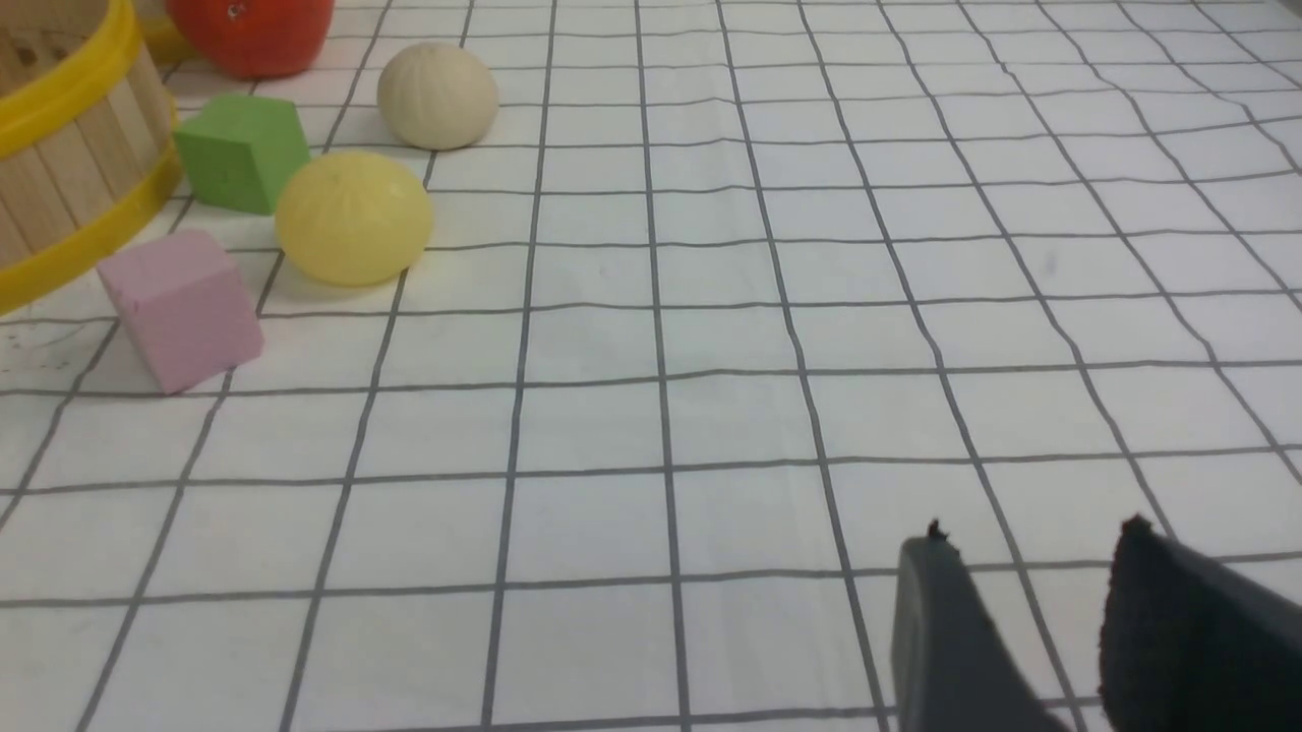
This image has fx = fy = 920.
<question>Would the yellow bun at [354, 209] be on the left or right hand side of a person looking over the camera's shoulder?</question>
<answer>Left</answer>
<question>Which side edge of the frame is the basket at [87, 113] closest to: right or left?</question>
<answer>Left</answer>
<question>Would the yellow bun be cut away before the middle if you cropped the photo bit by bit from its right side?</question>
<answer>No</answer>
